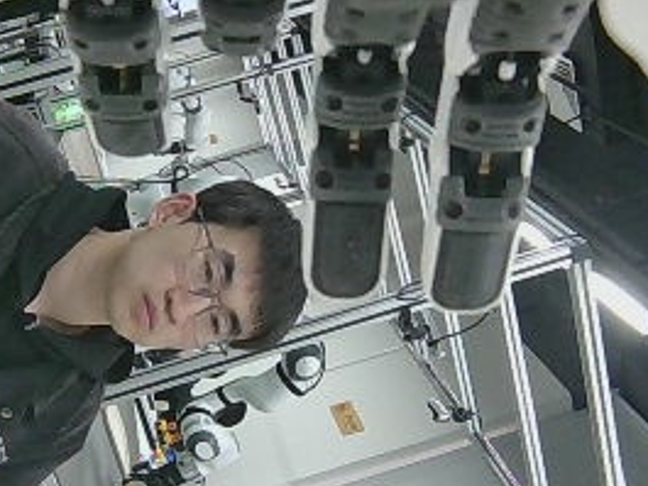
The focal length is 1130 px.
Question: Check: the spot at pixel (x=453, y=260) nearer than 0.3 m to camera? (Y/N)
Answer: Y

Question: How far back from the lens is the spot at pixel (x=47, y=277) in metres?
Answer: ~1.269 m

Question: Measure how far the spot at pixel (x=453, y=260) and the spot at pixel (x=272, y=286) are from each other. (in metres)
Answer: ~1.058 m

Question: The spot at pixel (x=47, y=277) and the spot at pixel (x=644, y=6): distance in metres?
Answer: ~1.220 m

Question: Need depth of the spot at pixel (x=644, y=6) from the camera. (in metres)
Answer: ~0.099 m

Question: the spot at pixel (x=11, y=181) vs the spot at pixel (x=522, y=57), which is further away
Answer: The spot at pixel (x=11, y=181)

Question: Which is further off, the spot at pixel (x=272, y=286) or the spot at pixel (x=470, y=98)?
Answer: The spot at pixel (x=272, y=286)

